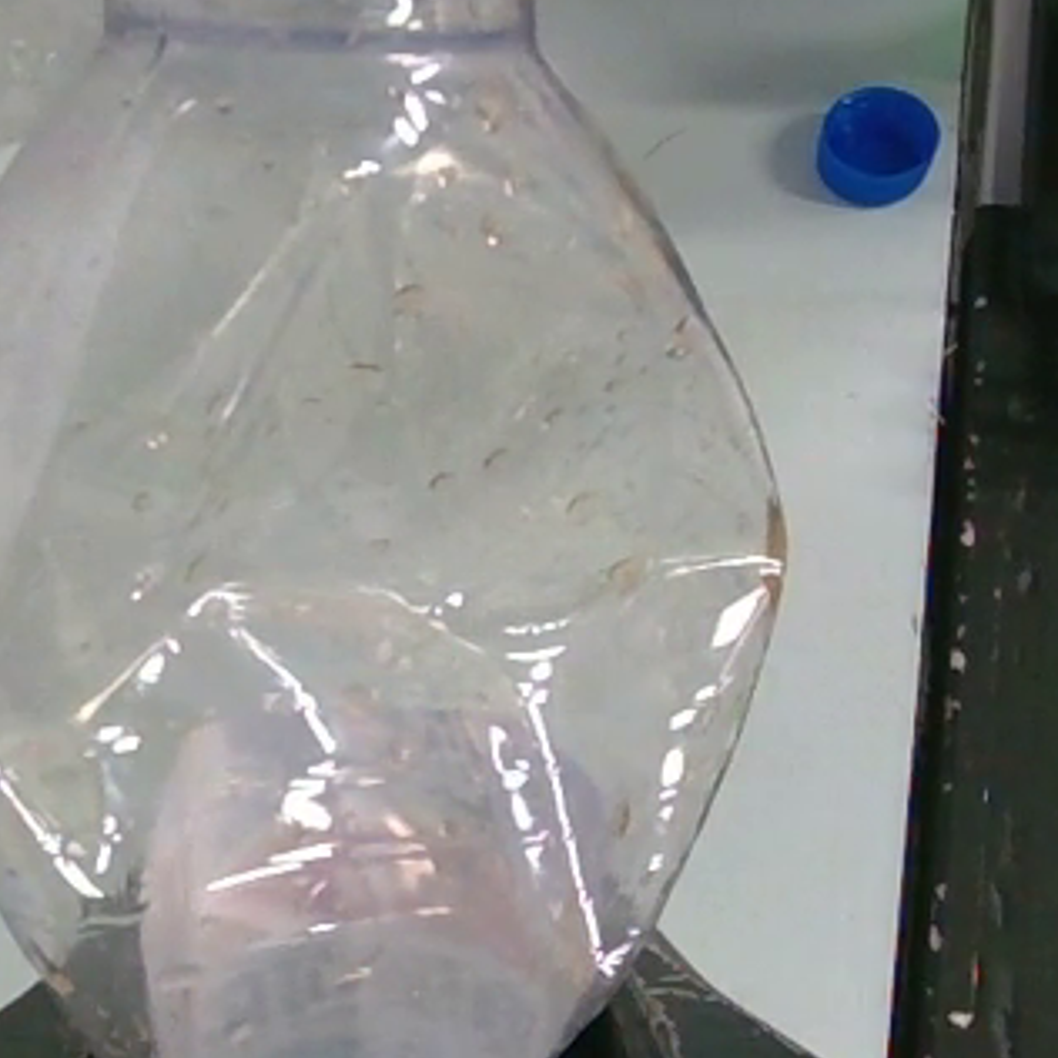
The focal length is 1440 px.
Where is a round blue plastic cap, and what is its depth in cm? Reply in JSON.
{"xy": [875, 152], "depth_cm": 38.4}
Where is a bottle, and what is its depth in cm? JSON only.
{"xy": [343, 564], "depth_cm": 9.0}
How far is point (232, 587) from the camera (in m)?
0.088
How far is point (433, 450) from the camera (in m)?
0.091
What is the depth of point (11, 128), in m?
0.425
